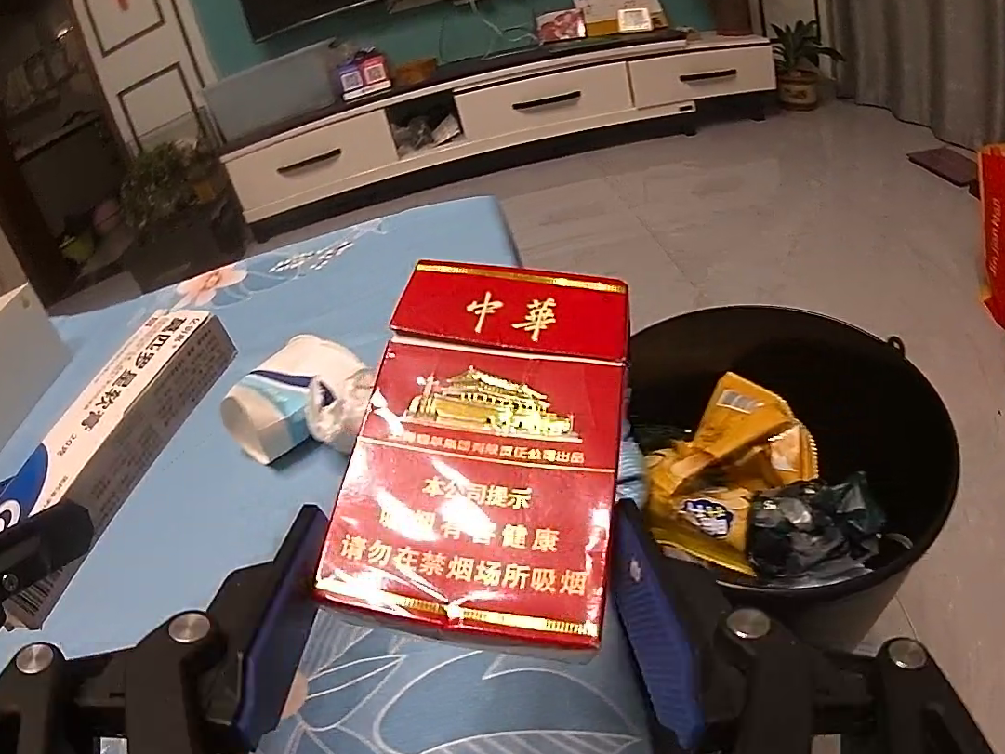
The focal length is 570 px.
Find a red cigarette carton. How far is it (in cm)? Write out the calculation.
Pixel: (491, 453)
Opposite edges: (359, 432), (618, 466)
Apparent span = √((618 − 359)² + (466 − 432)²) = 261 px
Real span ≈ 5.5 cm
Depth = focal length × real span ÷ apparent span = 570 × 5.5 ÷ 261 = 12.0 cm
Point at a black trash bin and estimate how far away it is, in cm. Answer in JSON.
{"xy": [919, 405], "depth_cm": 25.5}
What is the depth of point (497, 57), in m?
1.821
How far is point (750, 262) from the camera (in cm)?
115.5
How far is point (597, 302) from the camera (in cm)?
13.7
